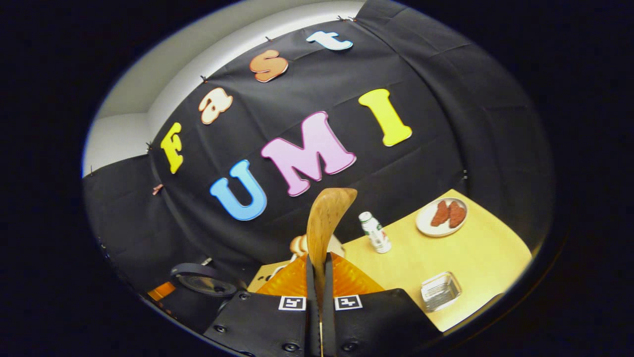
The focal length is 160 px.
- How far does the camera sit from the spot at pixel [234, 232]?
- Approx. 823 millimetres
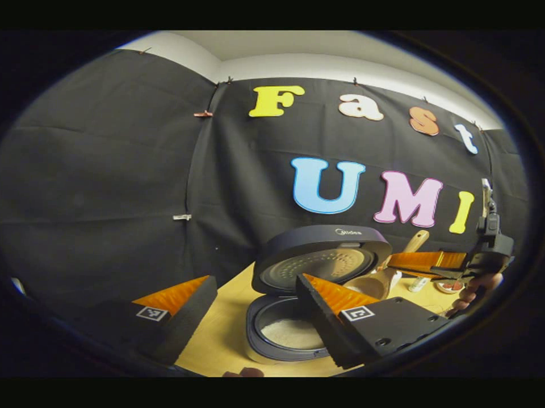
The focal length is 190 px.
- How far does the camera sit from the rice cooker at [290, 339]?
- Approx. 309 millimetres
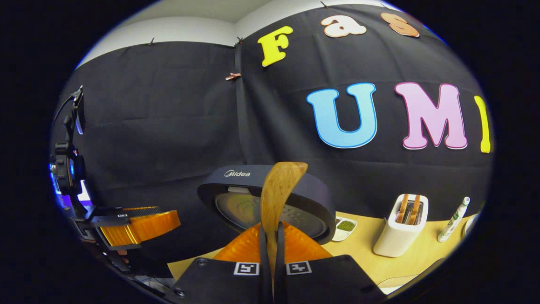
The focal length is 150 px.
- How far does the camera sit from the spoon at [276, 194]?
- Approx. 110 millimetres
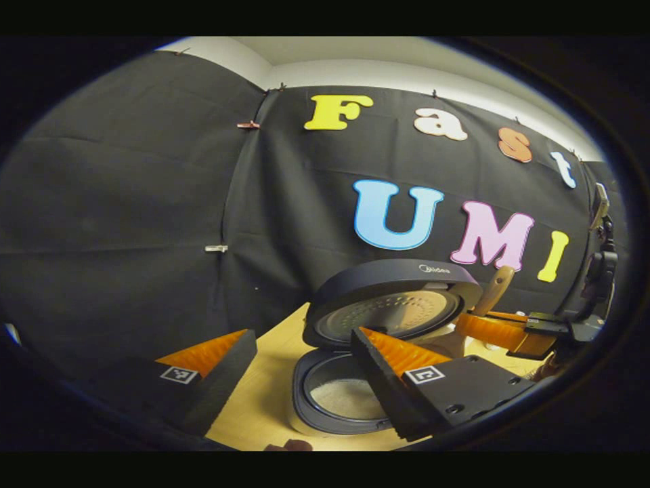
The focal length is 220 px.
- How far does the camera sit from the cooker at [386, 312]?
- Approx. 294 millimetres
